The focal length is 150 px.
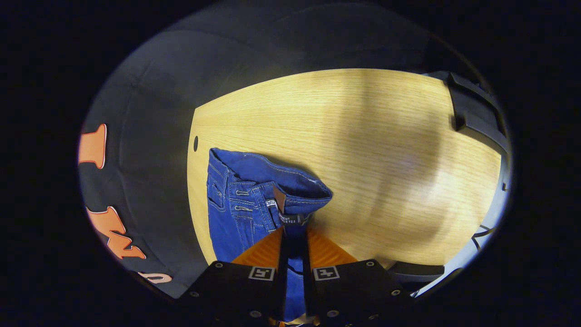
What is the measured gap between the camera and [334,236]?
123mm

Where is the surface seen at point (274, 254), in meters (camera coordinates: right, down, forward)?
(-0.012, 0.072, 0.088)

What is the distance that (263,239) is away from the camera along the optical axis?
0.111 meters

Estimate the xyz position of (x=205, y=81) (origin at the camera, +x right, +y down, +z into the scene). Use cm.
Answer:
(-37.2, -42.2, 44.6)

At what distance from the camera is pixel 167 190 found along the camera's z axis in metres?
0.448

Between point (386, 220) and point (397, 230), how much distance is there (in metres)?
0.016

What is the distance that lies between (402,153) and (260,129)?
0.564 ft

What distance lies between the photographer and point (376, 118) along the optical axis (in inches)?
3.98

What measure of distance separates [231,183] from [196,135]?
37.7 centimetres

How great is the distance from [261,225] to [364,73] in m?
0.222

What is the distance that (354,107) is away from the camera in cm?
11.2

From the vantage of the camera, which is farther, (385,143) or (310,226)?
(310,226)

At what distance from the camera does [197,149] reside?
396mm

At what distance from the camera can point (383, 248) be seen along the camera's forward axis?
91 millimetres

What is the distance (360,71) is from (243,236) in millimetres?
276

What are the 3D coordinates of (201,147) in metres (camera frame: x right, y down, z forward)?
(-0.264, -0.064, 0.365)

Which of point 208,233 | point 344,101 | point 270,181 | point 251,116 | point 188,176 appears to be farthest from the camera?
point 188,176

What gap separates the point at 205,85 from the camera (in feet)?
1.508

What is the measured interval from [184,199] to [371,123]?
2.370 feet

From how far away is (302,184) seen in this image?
14.0 centimetres

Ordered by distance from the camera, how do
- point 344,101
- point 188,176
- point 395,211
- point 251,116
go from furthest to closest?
1. point 188,176
2. point 251,116
3. point 344,101
4. point 395,211

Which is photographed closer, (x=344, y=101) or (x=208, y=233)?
(x=344, y=101)

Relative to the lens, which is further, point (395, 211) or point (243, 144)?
point (243, 144)
